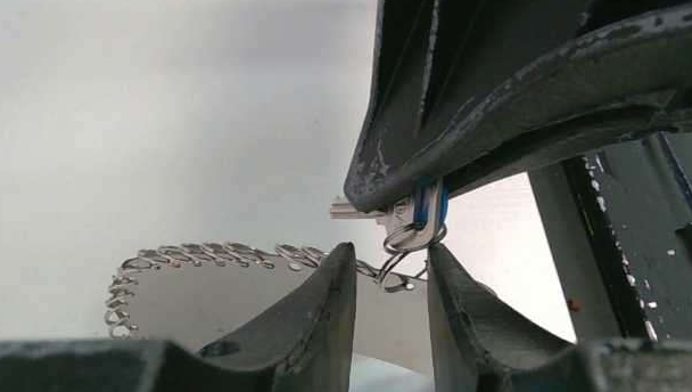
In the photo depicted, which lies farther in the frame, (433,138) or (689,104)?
(433,138)

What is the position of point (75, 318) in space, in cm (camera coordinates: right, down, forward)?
(-14.7, 6.7, 28.5)

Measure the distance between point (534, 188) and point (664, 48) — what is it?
278mm

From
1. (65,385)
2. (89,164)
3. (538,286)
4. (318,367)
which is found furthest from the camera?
(89,164)

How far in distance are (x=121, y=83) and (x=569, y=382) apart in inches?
15.93

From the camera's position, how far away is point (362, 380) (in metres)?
0.23

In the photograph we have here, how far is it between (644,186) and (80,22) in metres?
0.45

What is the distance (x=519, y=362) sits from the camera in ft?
0.20

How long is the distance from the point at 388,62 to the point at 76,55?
0.36 meters

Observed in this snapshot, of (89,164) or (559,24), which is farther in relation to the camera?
(89,164)

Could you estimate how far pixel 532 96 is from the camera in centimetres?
8.4

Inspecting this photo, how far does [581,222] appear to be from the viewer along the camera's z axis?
31.1cm

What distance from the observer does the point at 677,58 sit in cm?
6.3

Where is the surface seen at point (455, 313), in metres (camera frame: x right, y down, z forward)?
(0.020, 0.022, 0.089)

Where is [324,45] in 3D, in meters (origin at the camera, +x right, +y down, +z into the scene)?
(-0.016, -0.120, 0.395)

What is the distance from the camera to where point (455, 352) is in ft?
0.25

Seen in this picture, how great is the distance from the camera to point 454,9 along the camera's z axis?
105 millimetres

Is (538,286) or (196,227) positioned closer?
(538,286)

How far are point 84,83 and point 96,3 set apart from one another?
0.10 metres

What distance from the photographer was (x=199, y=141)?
34.8 centimetres

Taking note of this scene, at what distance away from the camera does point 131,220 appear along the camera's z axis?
317mm

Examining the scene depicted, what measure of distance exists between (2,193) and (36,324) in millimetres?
100

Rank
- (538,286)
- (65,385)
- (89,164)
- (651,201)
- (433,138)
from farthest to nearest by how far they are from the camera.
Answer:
(89,164), (651,201), (538,286), (433,138), (65,385)
